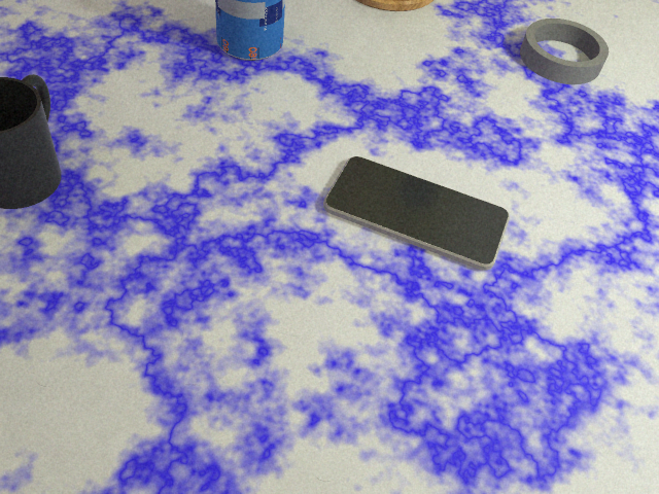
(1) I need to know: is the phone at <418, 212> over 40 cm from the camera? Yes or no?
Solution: yes
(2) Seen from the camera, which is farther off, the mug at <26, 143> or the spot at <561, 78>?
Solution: spot at <561, 78>
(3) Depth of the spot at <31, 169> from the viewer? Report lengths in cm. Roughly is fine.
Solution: 57
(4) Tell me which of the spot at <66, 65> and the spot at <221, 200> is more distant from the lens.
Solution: spot at <66, 65>
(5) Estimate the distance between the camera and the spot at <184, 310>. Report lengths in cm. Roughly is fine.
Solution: 54
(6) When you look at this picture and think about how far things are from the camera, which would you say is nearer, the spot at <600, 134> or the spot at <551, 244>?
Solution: spot at <551, 244>
